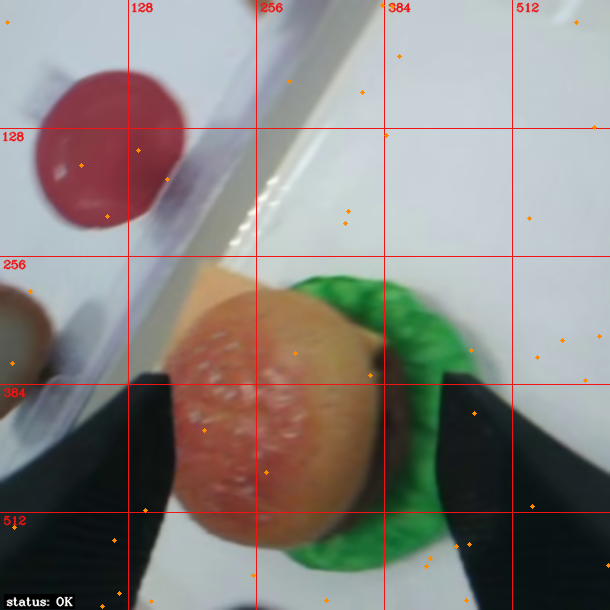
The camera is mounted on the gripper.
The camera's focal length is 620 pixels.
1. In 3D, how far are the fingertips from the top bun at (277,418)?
7.6 cm.
